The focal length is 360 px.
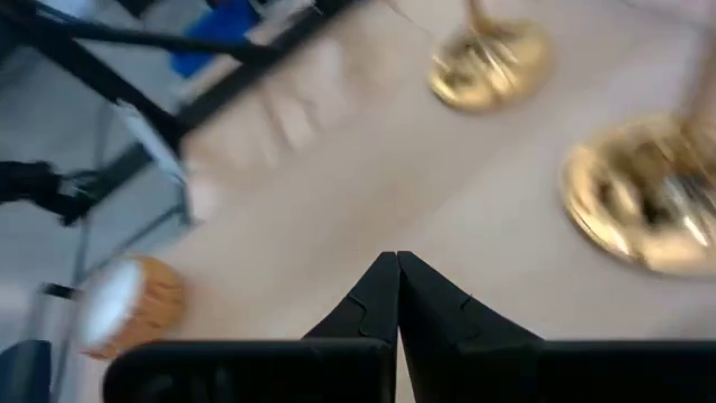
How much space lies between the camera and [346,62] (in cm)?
53.5

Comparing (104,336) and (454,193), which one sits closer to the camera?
(454,193)

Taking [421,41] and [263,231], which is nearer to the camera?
[263,231]

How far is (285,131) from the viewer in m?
0.521

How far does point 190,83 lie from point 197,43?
18.1cm

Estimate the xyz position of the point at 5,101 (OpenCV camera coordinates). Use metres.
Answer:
(-4.895, -1.414, 4.962)

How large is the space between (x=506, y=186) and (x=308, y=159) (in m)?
0.127

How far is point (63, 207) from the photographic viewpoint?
64.8 cm

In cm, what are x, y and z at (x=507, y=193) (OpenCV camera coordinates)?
(6.7, -0.5, 16.5)

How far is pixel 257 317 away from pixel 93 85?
0.532 metres

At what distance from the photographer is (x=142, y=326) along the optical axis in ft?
0.673

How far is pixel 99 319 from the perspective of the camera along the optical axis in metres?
0.209

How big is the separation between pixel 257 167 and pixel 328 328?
47.4 cm

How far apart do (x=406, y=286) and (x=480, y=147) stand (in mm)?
121

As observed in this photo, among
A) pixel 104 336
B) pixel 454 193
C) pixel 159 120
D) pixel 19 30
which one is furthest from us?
pixel 159 120

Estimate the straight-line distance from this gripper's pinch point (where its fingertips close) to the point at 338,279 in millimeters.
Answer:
80

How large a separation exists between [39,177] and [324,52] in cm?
52.8

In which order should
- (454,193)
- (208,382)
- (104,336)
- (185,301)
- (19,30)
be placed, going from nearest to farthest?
(208,382)
(454,193)
(104,336)
(185,301)
(19,30)

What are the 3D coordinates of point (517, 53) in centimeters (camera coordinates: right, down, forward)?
(8.6, -8.2, 19.5)

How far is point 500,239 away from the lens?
0.510ft

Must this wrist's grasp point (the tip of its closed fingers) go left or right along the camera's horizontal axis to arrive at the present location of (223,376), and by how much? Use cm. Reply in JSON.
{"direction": "left", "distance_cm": 2.4}

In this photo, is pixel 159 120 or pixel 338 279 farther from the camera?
pixel 159 120

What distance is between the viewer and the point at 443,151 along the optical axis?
191mm

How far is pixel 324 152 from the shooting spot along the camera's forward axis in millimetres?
235

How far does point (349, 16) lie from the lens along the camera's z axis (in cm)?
59.3

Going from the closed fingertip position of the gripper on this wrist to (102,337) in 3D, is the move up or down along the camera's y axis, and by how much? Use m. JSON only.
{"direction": "down", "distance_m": 0.056}

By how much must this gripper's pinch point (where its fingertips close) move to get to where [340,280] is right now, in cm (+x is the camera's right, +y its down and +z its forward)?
(-2.0, 2.0, 7.3)
